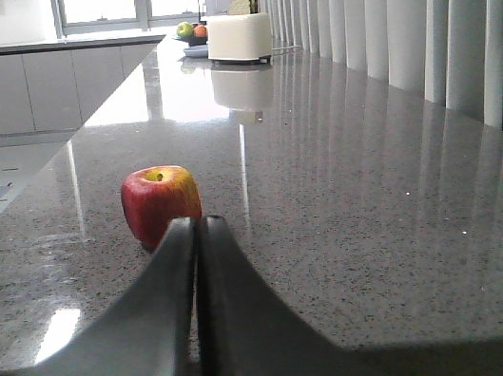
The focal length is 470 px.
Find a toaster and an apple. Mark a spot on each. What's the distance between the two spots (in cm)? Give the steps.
Toaster: at (239, 39), depth ≈ 163.6 cm
Apple: at (155, 199), depth ≈ 40.0 cm
Offset in the image plane ≈ 41.9 cm
Depth offset = 163.6 − 40.0 = 123.6 cm
Total distance = √(offset in the image plane² + depth offset²) = √(41.9² + 123.6²) = 130.5 cm
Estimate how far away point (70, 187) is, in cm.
57.9
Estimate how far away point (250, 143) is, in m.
0.695
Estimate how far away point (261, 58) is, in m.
1.604
